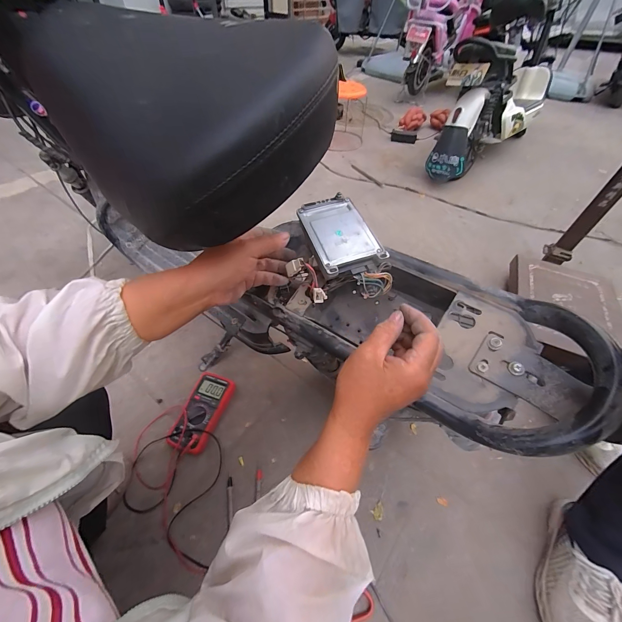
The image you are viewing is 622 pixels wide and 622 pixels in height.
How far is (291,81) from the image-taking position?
0.178 meters

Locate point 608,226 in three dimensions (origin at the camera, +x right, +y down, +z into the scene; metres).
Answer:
(1.415, -0.401, 1.356)

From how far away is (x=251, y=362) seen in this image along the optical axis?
2.783 feet

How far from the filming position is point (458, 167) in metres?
1.456

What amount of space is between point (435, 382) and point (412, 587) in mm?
519

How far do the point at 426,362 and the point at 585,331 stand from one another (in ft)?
0.539

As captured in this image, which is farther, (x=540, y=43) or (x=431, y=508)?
(x=540, y=43)

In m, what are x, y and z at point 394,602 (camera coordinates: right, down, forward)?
(0.157, 0.546, 0.533)

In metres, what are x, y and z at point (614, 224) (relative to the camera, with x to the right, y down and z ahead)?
(1.445, -0.410, 1.356)

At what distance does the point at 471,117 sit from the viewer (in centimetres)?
141.5

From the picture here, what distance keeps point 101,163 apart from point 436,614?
0.850 metres

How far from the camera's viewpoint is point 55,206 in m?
1.392

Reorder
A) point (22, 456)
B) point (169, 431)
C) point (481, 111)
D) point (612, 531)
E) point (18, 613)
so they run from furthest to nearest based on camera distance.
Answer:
point (481, 111) → point (169, 431) → point (612, 531) → point (22, 456) → point (18, 613)

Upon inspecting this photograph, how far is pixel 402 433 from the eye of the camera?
2.402 feet

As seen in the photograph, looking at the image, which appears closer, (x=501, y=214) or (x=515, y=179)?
(x=501, y=214)

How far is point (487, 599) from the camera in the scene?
1.778ft

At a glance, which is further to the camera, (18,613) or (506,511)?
(506,511)

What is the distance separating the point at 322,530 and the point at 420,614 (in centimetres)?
51.8

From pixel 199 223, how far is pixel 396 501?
27.75 inches

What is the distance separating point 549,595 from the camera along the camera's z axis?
0.522m

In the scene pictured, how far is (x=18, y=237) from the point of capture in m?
1.115

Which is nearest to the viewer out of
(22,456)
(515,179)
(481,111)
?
(22,456)

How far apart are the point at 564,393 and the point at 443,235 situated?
1146 millimetres
